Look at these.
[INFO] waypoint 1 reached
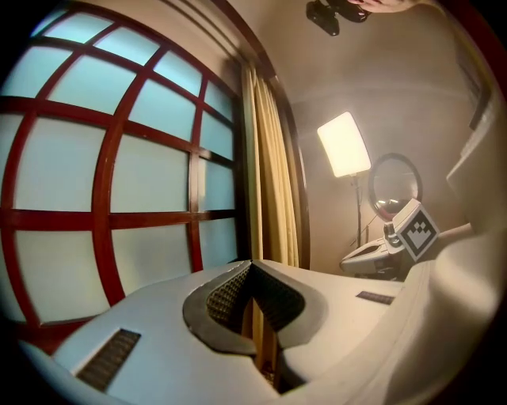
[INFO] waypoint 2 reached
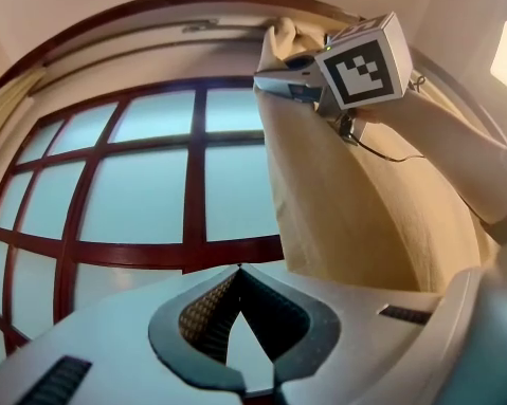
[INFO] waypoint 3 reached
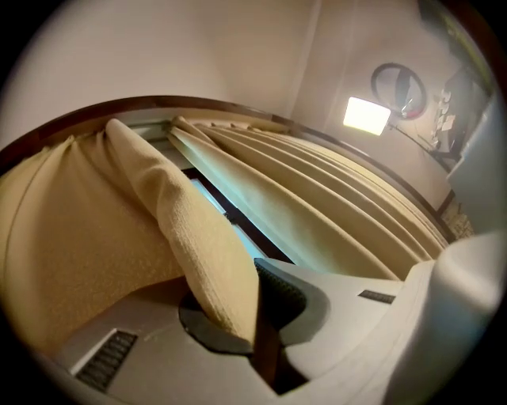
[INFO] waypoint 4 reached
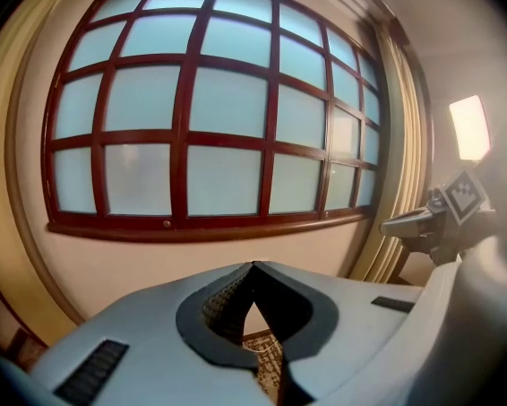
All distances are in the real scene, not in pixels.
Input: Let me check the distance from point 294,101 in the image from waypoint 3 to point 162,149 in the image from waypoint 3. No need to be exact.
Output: approximately 202 cm
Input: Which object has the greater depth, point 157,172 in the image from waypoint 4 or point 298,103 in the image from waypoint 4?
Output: point 298,103 in the image from waypoint 4
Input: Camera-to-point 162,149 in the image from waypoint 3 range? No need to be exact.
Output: approximately 58 cm
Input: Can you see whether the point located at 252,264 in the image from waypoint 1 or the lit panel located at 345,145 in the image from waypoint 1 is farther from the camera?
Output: the lit panel
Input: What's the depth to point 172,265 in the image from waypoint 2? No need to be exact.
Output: approximately 24 cm
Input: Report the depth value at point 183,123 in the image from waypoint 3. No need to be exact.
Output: approximately 48 cm
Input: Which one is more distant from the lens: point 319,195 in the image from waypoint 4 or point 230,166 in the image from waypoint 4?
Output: point 319,195 in the image from waypoint 4
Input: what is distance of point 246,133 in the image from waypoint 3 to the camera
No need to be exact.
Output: approximately 60 cm
